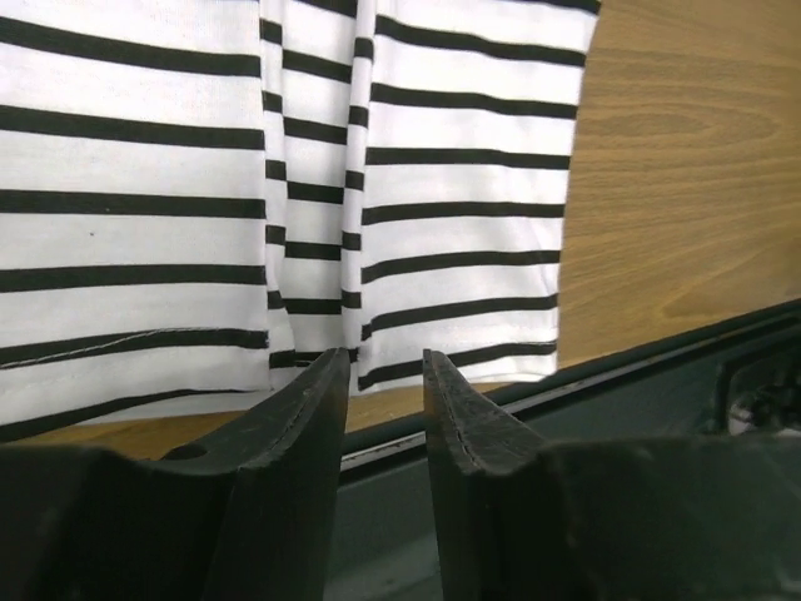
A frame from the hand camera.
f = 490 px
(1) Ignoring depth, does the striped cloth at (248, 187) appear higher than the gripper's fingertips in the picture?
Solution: yes
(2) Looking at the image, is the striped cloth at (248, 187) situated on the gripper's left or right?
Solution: left
